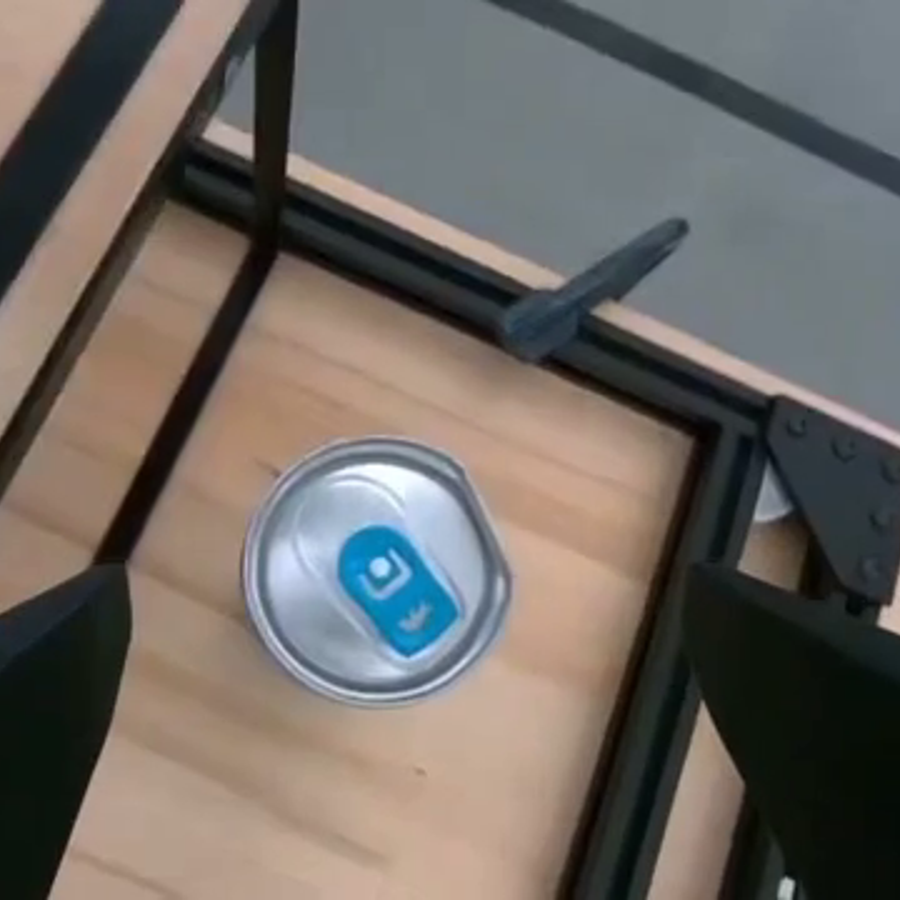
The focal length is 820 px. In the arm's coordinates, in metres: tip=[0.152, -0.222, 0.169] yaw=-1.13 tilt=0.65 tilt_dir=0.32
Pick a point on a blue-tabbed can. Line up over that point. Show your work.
Blue-tabbed can: pixel (376, 601)
Spot straight below the gripper: (371, 624)
Gap right in the picture: about 0.000 m
Gap up in the picture: about 0.004 m
Picture right, in the arm's axes = (cos(yaw), sin(yaw)) = (cos(-1.13), sin(-1.13)) = (0.427, -0.904)
Picture up, in the arm's axes = (-sin(yaw), cos(yaw)) = (0.904, 0.427)
Move = gap right * picture right + gap up * picture up = 0.000 * (0.427, -0.904) + 0.004 * (0.904, 0.427) = (0.004, 0.002) m
Goal = tip + move = (0.152, -0.222) + (0.004, 0.002) = (0.156, -0.220) m
Distance to move = sqrt(0.004^2 + 0.002^2) = 0.004 m
Lined up before the move (within 0.02 m)? 0.004 < 0.02, so yes
